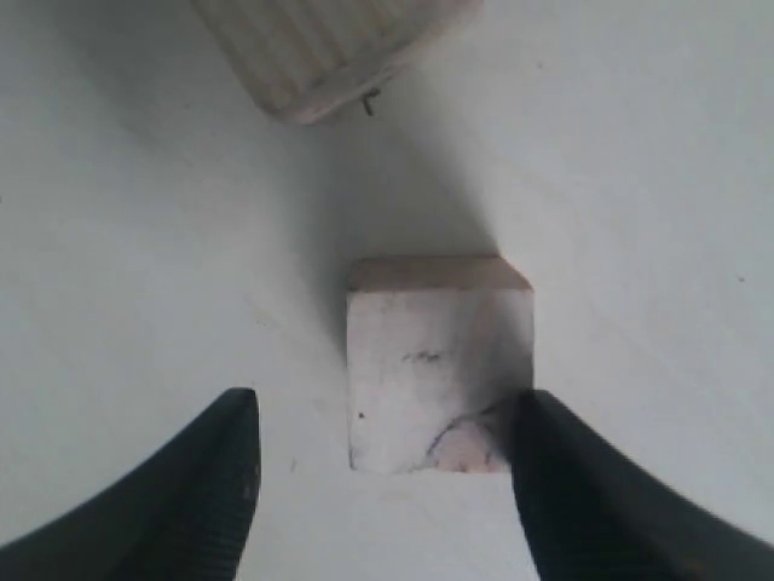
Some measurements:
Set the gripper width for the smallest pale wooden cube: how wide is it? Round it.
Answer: 4 centimeters.
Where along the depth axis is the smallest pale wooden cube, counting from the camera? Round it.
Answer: 12 centimeters.
